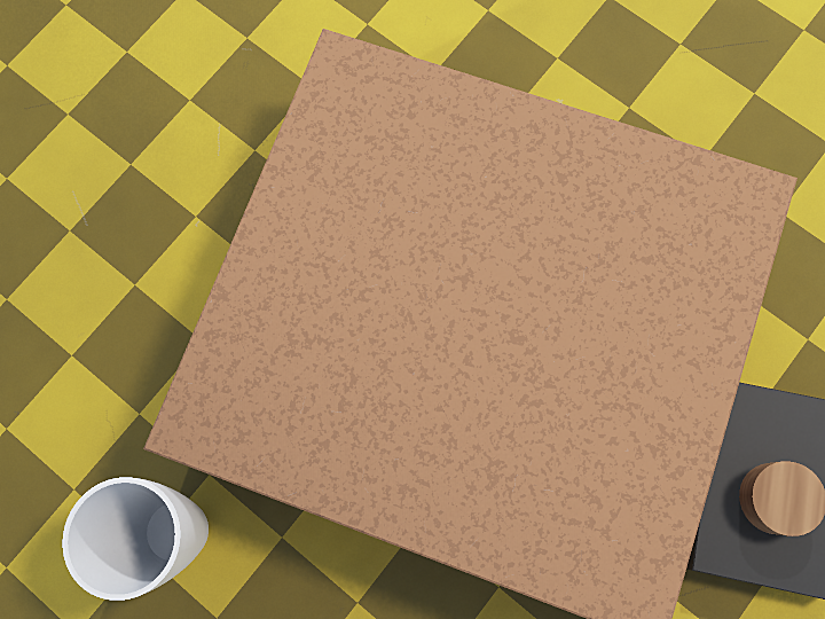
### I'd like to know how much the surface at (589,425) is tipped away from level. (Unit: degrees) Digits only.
0

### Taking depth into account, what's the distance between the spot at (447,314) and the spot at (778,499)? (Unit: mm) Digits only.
164

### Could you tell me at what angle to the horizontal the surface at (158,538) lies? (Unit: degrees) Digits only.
0

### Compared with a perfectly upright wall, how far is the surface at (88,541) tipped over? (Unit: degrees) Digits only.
4

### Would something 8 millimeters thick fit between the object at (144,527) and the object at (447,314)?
yes

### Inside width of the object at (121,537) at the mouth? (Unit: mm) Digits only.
42

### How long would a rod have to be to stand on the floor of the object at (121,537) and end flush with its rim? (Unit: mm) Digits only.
67

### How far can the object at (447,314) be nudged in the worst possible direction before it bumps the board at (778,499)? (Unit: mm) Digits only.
5

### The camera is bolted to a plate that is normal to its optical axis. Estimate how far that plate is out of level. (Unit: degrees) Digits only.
13

